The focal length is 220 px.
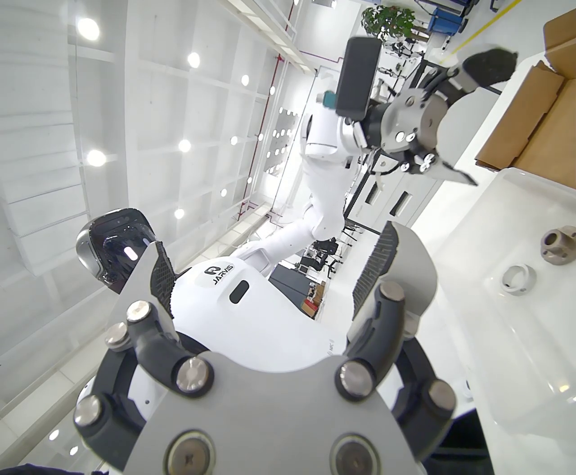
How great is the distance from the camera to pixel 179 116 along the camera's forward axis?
4.360 metres

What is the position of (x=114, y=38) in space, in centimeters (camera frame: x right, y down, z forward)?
(-232.8, -278.1, 293.5)

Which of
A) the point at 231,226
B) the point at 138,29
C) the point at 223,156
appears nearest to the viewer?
the point at 138,29

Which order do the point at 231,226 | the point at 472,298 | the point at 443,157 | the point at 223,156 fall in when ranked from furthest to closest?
the point at 231,226
the point at 223,156
the point at 443,157
the point at 472,298

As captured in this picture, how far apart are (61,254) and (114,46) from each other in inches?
140.86

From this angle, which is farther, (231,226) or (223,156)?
(231,226)

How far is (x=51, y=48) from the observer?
242.3 cm

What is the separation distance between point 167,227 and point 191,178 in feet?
4.464

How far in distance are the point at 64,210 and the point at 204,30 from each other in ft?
13.601

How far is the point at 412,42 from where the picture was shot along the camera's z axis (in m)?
4.053

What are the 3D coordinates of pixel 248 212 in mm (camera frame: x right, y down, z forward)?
(-1004, -619, 7618)

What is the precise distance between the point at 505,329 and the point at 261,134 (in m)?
7.344

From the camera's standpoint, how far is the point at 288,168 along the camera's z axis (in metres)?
6.862

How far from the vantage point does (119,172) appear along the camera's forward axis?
3.933 metres

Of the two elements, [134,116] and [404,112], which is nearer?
[404,112]

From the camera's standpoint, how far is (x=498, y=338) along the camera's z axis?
0.290 metres

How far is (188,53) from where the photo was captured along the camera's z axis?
3914 millimetres

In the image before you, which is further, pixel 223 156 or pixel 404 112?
pixel 223 156

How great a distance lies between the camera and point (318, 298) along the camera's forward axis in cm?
455.4

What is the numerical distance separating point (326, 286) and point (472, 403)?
4.771m

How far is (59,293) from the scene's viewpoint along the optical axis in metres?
4.066

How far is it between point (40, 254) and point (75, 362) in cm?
289.5

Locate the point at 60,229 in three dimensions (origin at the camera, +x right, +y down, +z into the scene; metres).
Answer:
(-3.708, -0.016, 3.632)
